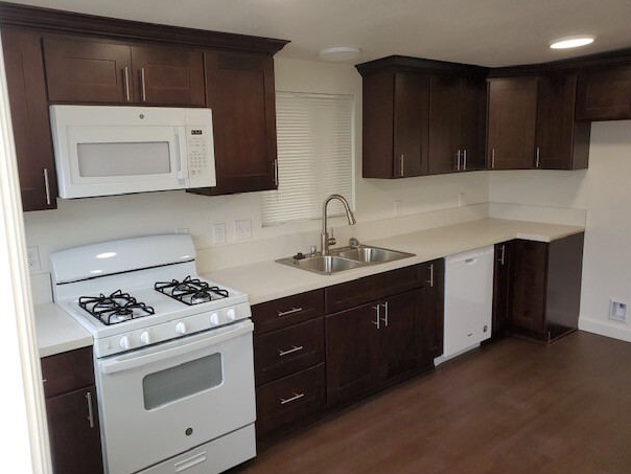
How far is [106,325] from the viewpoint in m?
2.05

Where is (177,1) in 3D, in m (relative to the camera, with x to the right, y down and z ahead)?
(-0.55, -0.94, 2.04)

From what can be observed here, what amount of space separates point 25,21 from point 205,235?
1370mm

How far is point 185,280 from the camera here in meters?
2.67

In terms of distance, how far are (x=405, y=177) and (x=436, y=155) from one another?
0.34m

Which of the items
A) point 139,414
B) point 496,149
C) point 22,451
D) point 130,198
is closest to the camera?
point 22,451

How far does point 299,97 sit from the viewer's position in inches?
132

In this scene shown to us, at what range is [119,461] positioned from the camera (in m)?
2.09

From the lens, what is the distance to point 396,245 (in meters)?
3.64

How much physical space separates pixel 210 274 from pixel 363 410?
120 cm

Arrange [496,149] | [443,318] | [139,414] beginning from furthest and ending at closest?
[496,149]
[443,318]
[139,414]

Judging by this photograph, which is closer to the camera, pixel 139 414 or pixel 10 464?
pixel 10 464

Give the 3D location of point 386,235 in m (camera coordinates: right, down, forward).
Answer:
(0.54, -0.01, 3.94)

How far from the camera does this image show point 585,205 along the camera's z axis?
410 cm

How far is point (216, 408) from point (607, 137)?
11.3 feet

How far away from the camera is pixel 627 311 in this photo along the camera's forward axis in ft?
13.0

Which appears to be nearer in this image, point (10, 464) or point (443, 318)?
point (10, 464)

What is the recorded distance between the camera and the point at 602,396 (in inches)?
123

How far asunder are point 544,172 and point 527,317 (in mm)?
1274

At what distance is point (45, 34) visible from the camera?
6.90 feet

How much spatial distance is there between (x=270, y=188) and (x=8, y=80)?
4.39 feet

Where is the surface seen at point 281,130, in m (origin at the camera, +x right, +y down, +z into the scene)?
(-0.22, -0.69, 3.30)

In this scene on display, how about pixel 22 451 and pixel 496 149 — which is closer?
pixel 22 451
